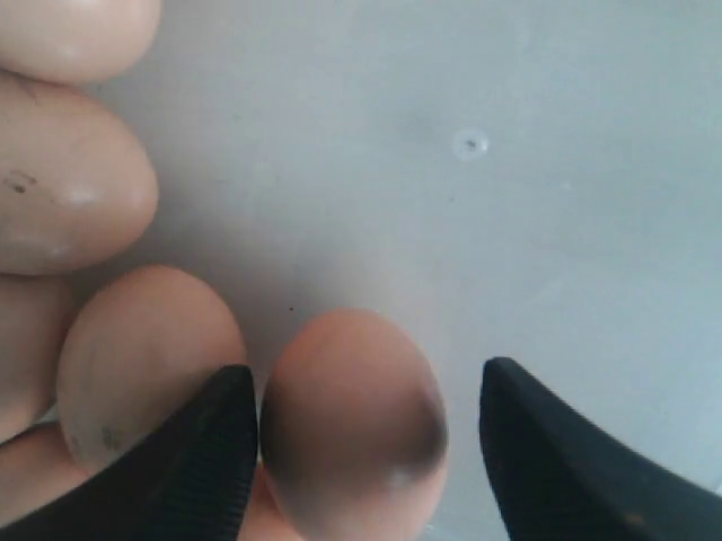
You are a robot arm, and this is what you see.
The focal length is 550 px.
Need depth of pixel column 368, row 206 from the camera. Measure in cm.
14.0
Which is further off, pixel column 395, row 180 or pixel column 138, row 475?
pixel column 395, row 180
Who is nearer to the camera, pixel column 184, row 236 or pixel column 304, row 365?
pixel column 304, row 365
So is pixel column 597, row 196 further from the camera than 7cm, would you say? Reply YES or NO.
YES
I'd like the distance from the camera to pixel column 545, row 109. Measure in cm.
12.7
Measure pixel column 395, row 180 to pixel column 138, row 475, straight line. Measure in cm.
8.6
